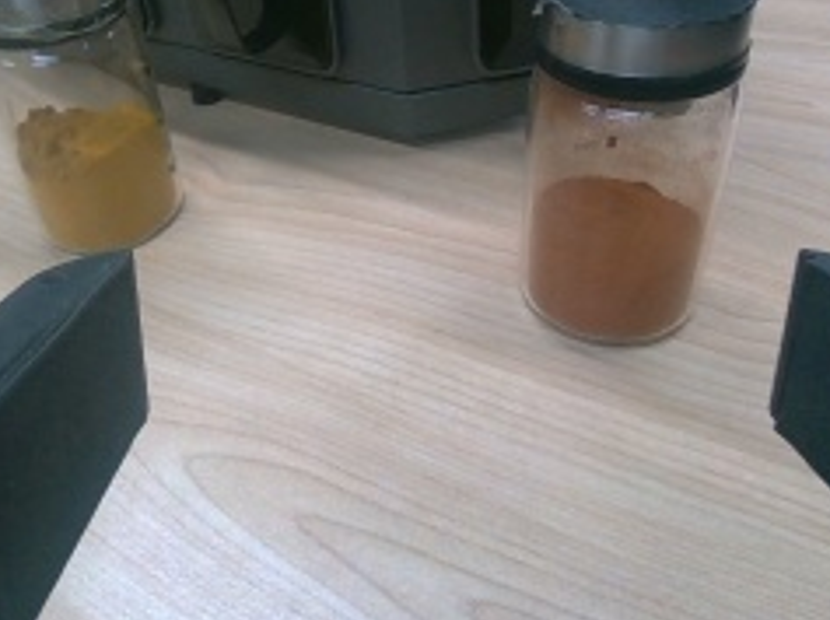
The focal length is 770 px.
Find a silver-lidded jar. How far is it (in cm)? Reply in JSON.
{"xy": [68, 85], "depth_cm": 28.2}
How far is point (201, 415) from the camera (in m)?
0.250
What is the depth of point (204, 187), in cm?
35.9
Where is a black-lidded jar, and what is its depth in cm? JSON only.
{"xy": [635, 145], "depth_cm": 21.9}
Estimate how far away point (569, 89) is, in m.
0.218
